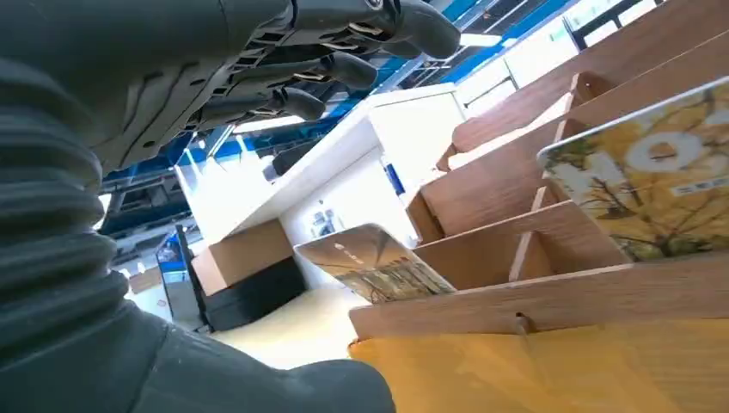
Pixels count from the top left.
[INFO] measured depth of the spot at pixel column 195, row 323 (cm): 124.2
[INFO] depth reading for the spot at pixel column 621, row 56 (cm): 19.6
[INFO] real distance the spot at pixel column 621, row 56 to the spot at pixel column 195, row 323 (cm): 135.5
